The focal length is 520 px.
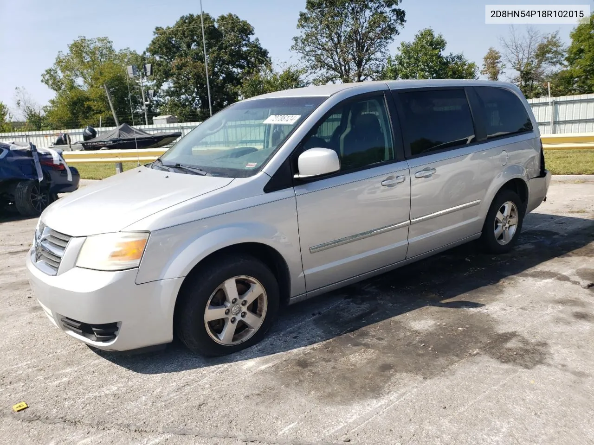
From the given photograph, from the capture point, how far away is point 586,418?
2.70m

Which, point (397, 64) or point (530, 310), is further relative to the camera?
point (397, 64)

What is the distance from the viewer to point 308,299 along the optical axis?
14.9 feet

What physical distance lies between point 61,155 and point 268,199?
818 centimetres

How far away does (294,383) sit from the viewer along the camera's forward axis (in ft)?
10.5

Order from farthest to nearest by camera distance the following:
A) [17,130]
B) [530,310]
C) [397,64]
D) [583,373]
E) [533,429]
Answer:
[17,130]
[397,64]
[530,310]
[583,373]
[533,429]

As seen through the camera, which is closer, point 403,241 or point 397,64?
point 403,241

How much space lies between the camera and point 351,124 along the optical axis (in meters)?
4.14

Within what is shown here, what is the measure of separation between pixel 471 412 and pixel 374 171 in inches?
79.2

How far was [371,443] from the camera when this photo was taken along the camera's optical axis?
2580 mm

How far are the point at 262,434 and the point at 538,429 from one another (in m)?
1.40

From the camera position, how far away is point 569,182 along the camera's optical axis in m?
9.98

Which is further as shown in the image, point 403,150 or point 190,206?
point 403,150

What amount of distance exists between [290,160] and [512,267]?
9.21 ft

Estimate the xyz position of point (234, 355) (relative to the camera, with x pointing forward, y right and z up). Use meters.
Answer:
(3.59, -0.43, -0.92)

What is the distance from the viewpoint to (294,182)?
3729mm

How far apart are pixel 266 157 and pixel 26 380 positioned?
2.19 m

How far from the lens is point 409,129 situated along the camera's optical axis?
14.7 ft

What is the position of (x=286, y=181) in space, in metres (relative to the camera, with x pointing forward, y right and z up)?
(3.69, -0.08, 0.29)

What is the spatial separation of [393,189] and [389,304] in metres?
0.97

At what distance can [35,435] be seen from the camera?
109 inches

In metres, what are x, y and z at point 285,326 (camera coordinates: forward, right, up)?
(4.04, -0.09, -0.81)

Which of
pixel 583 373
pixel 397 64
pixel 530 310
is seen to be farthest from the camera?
pixel 397 64
